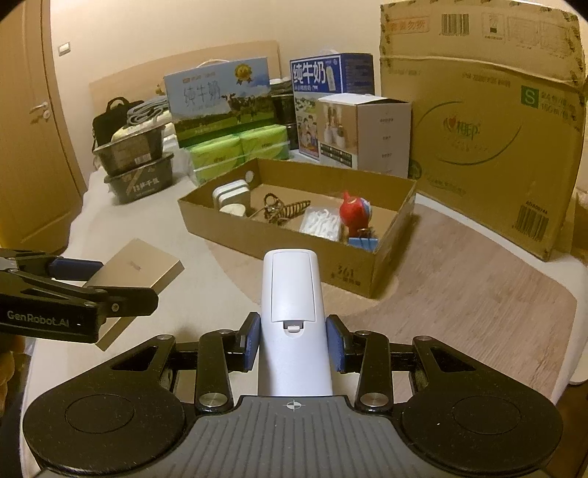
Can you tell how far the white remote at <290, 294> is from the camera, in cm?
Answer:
14.3 cm
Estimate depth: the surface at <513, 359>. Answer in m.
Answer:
0.201 m
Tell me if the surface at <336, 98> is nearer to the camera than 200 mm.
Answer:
no
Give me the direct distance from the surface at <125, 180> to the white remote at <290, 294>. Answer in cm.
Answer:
65.0 cm
